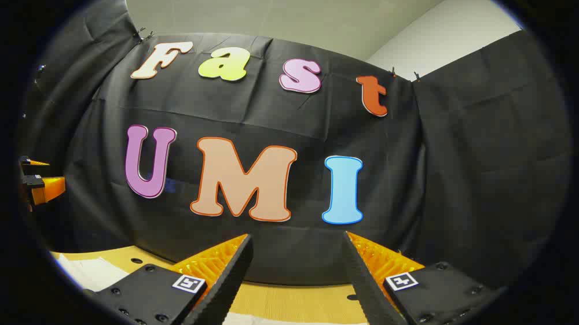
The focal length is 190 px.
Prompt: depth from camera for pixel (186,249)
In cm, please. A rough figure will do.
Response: 58 centimetres.

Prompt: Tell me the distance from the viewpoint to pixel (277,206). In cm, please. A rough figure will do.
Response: 64 centimetres.

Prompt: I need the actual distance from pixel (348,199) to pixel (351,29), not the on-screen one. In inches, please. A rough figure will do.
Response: 103 inches.

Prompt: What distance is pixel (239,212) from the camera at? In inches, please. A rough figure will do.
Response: 25 inches.

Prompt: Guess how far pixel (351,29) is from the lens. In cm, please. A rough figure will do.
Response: 185 centimetres.

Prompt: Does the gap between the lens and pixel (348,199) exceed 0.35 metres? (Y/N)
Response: Y.

